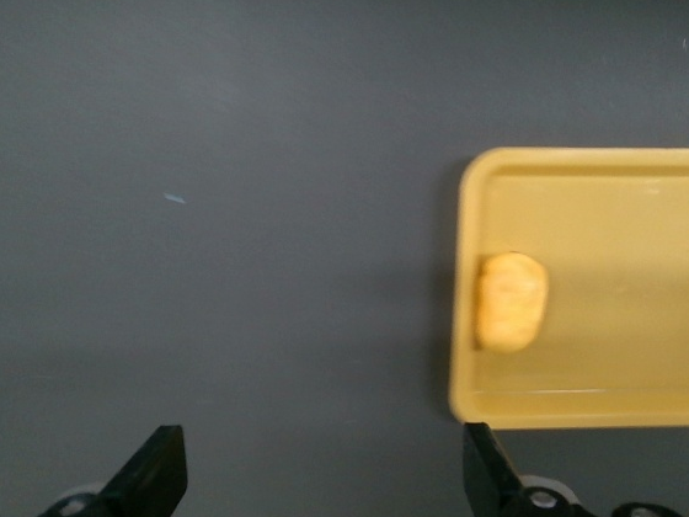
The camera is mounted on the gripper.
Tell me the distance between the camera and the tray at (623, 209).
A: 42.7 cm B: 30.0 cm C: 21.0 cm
A: 42.7 cm

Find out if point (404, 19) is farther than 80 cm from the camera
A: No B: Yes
A: No

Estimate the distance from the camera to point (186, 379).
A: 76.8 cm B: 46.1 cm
B: 46.1 cm

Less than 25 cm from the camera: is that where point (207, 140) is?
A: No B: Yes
A: No

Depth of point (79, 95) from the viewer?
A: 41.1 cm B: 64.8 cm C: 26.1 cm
A: 41.1 cm

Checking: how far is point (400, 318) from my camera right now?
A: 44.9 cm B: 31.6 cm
A: 44.9 cm

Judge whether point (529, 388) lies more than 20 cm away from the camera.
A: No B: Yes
B: Yes

